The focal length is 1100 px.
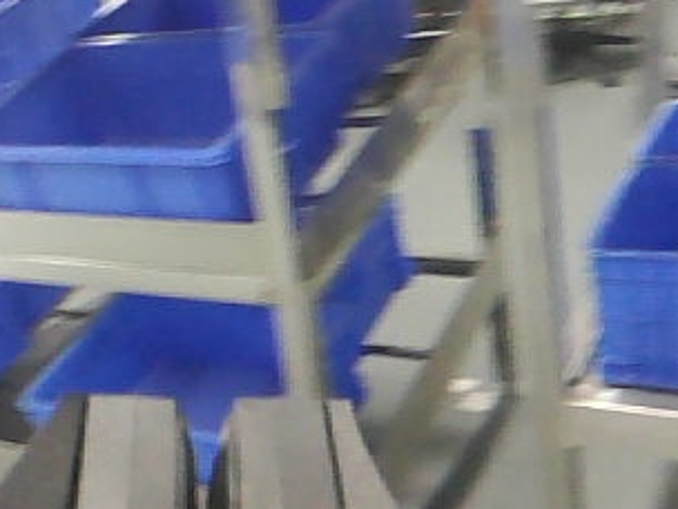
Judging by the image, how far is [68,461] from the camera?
3.81 inches

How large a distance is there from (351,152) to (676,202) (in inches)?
16.90

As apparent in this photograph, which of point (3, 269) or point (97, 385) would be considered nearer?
point (3, 269)

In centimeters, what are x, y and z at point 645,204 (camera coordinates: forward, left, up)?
(148.8, -38.5, 6.5)

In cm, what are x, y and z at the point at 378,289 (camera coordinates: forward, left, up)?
(180.0, -6.1, -5.5)

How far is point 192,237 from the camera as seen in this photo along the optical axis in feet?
4.449

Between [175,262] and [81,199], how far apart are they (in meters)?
0.156

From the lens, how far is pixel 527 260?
3.988 feet

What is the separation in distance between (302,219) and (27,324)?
0.904 m

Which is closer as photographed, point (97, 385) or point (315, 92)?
point (315, 92)

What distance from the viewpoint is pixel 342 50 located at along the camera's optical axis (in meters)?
1.570

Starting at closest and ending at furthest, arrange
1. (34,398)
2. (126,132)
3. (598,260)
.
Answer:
(598,260) < (34,398) < (126,132)

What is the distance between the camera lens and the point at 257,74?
1228mm

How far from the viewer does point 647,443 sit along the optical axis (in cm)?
124.1

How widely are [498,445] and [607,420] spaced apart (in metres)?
0.628

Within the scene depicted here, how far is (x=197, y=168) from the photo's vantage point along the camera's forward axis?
129.5 cm

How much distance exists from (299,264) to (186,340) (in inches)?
22.20

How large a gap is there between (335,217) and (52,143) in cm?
52.0

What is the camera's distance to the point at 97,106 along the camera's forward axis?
1730 millimetres

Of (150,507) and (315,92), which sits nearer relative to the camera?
(150,507)

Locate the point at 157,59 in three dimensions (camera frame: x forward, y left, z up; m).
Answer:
(1.661, 0.276, 0.300)

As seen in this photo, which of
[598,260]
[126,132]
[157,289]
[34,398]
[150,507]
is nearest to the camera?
[150,507]

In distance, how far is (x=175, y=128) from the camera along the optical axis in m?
1.693
